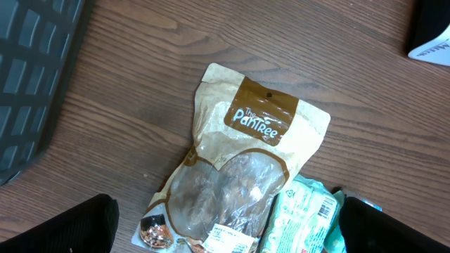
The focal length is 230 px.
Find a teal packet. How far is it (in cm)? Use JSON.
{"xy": [305, 207], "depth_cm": 27.0}
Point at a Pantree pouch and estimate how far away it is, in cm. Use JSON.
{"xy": [258, 129], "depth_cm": 25.1}
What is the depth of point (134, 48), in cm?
26.5
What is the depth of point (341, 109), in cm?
28.9
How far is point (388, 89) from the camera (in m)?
0.292
